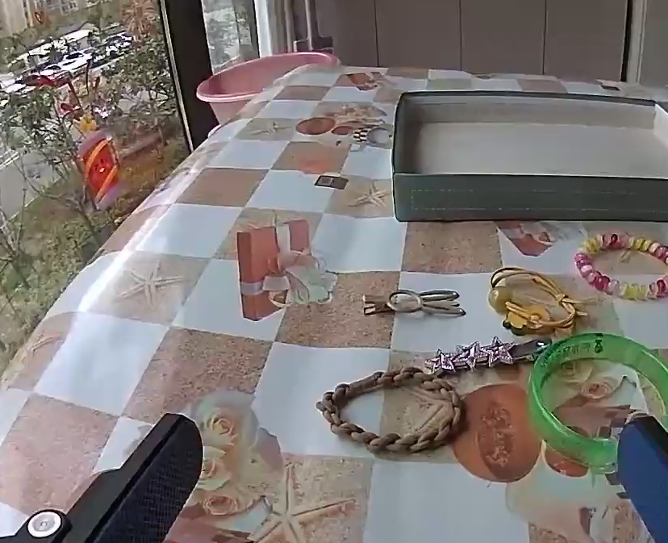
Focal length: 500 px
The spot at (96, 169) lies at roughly 40.8 in from the camera.
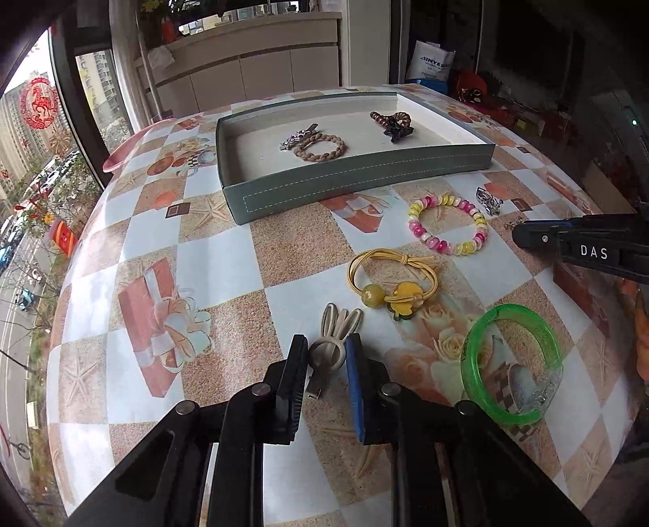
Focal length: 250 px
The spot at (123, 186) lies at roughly 9.4 in from the camera.
